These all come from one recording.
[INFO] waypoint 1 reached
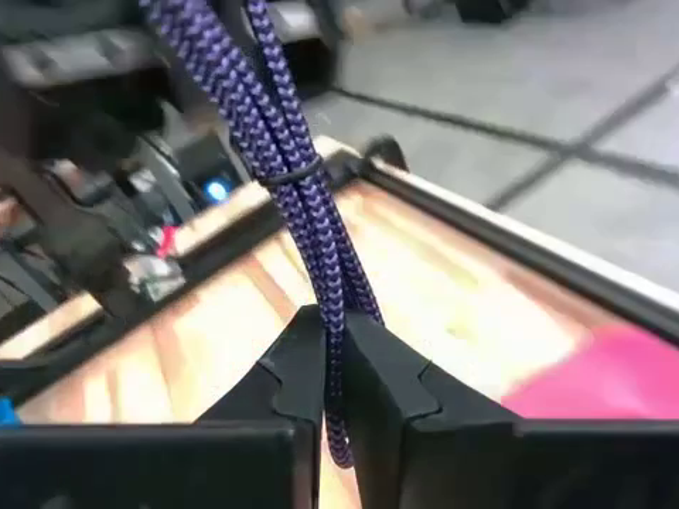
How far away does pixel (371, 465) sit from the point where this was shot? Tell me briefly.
Its depth is about 7.9 cm.
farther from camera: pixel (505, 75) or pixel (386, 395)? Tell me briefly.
I'd go with pixel (505, 75).
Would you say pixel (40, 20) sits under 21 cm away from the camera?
Yep.
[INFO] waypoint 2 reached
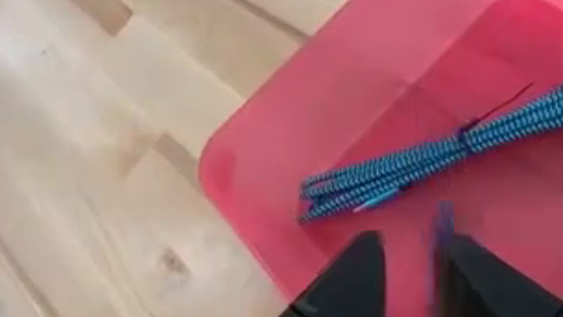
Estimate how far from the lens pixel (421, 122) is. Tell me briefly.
Depth: 28.7 cm.
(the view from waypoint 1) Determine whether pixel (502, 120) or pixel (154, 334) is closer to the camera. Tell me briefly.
Going with pixel (154, 334).
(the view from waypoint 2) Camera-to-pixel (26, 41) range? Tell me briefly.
Estimated at 47.0 cm.
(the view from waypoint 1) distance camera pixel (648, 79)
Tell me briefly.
Its depth is about 208.3 cm.
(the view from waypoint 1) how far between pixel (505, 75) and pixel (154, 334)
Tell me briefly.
My estimate is 258.4 cm.
